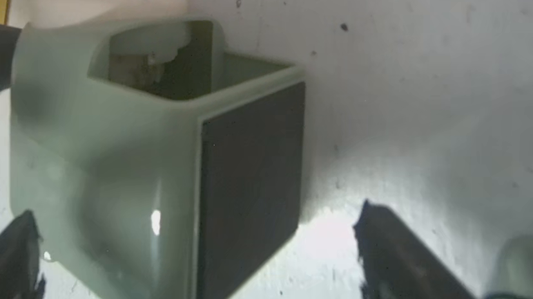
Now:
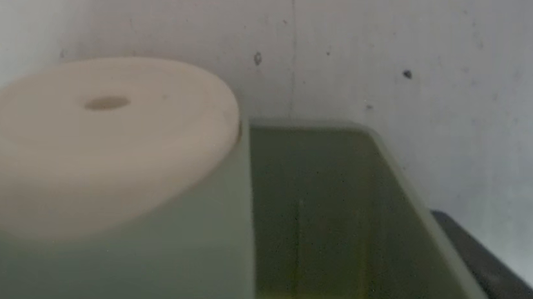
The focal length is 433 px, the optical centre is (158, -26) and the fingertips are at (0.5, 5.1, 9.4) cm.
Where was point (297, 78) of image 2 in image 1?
[263, 21]
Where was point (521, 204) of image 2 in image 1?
[454, 178]
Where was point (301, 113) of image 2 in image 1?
[264, 50]
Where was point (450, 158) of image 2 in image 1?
[380, 111]
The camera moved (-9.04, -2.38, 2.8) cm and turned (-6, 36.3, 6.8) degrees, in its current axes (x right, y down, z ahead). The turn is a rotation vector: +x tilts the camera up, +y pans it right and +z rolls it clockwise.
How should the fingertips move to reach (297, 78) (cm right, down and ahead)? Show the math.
In image 1: (263, 21)
Lens distortion: small
Without the rotation = (263, 21) rotated by (6, -36.3, -6.8) degrees = (-20, -21)
Shift in x = -20 − 297 = -317 px
Pixels from centre = -20 − 158 = -178 px
Depth = (focal length × move right − pixels from centre × move ahead) ÷ shift = (433 × (-9.04) − (-178) × 2.8) ÷ (-317) = (-3914.32 − (-498.4)) ÷ (-317) = -3415.92 ÷ (-317) = 10.8 cm
Right of the camera ≈ 3.5 cm
Down from the camera ≈ 2.4 cm
Offset = (right, down, depth) − fingertips = (3.5, 2.4, 10.8) − (0.5, 5.1, 9.4) = (3.0, -2.7, 1.4) cm
Would closing now pinch that exact spot? no
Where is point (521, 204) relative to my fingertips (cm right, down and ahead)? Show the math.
In image 1: (454, 178)
Lens distortion: small
Without the rotation = (454, 178) rotated by (6, -36.3, -6.8) degrees = (154, 79)
Shift in x = 154 − 521 = -367 px
Pixels from centre = 154 − 158 = -4 px
Depth = (focal length × move right − pixels from centre × move ahead) ÷ shift = (433 × (-9.04) − (-4) × 2.8) ÷ (-367) = (-3914.32 − (-11.2)) ÷ (-367) = -3903.12 ÷ (-367) = 10.6 cm
Right of the camera ≈ 8.9 cm
Down from the camera ≈ 5.3 cm
Offset = (right, down, depth) − fingertips = (8.9, 5.3, 10.6) − (0.5, 5.1, 9.4) = (8.4, 0.2, 1.2) cm
Would closing now pinch that exact spot? no
